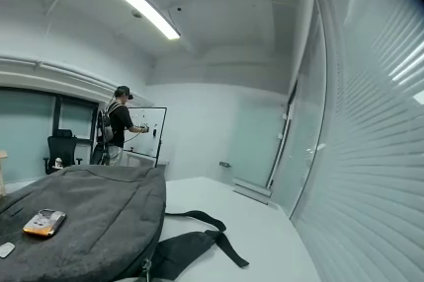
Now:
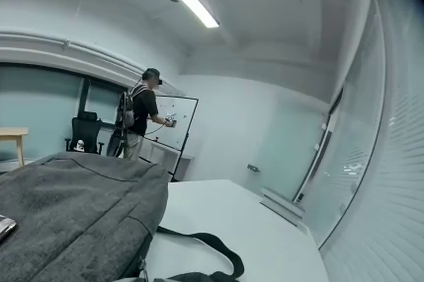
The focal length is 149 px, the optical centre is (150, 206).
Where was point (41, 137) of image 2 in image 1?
[18, 159]
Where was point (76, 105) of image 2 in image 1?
[50, 123]
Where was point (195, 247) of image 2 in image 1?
[189, 222]
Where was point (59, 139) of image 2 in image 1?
[37, 159]
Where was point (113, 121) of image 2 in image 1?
[87, 136]
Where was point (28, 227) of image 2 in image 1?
[79, 214]
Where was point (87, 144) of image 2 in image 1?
[65, 161]
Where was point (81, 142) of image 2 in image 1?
[59, 160]
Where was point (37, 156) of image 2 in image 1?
[17, 178]
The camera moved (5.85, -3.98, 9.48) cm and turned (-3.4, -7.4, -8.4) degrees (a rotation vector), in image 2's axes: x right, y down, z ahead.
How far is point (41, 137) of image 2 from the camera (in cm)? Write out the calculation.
Match in image 1: (18, 159)
Lens distortion: too large to triangulate
Estimated depth: about 216.3 cm
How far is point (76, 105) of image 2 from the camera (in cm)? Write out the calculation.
Match in image 1: (50, 123)
Lens distortion: too large to triangulate
Estimated depth: about 231.9 cm
